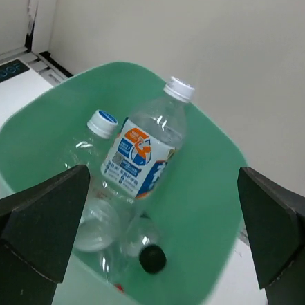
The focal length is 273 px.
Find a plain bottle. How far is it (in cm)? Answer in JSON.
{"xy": [101, 123], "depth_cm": 29.7}
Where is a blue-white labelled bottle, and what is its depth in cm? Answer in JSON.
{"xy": [143, 154], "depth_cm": 27.8}
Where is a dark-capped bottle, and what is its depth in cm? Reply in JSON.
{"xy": [152, 258], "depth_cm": 35.2}
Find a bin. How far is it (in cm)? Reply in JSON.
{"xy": [207, 194], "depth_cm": 32.7}
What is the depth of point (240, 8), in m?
0.419
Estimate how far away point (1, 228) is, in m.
0.076
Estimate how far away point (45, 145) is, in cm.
26.0
